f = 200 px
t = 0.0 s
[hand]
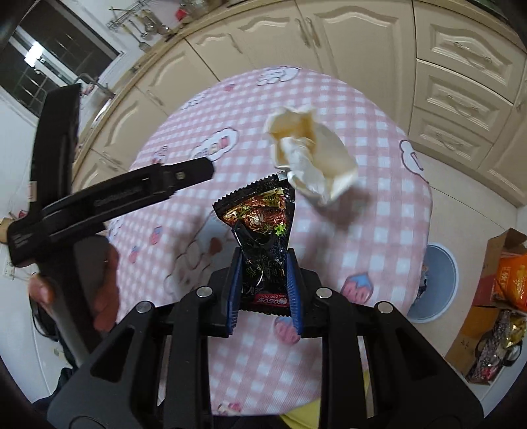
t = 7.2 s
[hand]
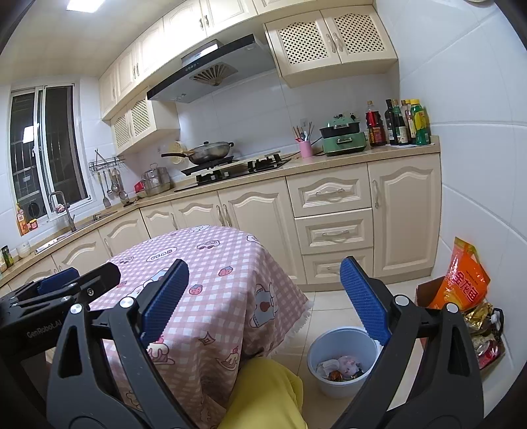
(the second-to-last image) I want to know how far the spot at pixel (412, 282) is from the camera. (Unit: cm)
12.6
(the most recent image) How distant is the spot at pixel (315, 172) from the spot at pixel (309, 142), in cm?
46.4
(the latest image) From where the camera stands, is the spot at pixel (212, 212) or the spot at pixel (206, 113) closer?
spot at pixel (212, 212)
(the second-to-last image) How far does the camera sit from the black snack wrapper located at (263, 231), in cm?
12.0
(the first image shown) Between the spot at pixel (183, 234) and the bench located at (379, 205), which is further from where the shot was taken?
spot at pixel (183, 234)
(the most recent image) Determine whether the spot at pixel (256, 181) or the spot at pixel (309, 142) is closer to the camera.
spot at pixel (256, 181)
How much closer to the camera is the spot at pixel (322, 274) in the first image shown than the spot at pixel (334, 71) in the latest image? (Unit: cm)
89.5
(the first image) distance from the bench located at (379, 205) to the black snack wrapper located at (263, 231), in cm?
11.1
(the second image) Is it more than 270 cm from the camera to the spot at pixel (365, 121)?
no
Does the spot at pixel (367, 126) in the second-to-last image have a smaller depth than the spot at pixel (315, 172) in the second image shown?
yes
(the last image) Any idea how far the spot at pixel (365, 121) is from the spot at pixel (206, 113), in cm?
129.9
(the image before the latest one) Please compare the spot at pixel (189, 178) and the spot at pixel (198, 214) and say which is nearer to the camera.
spot at pixel (189, 178)
